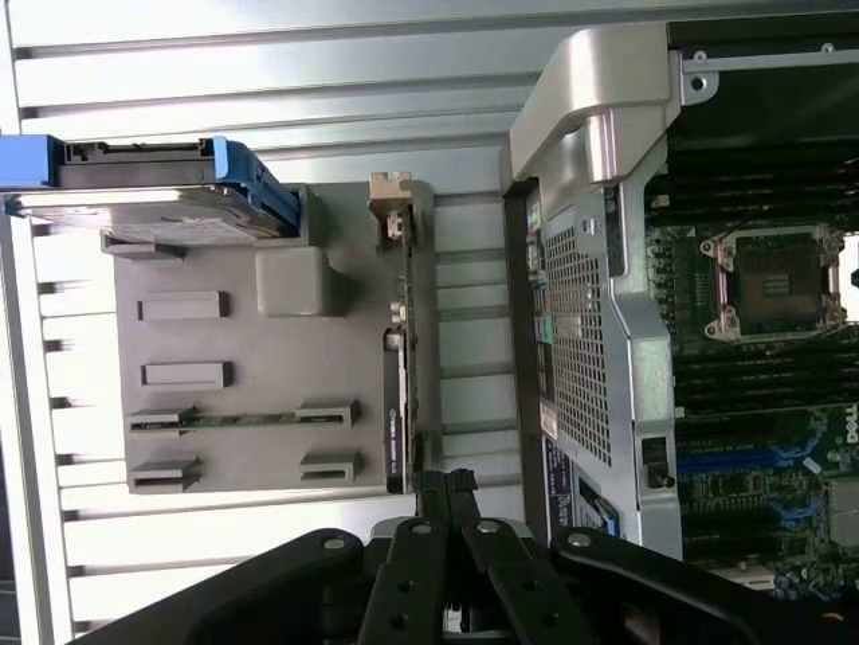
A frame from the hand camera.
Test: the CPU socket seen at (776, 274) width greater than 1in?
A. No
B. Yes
B

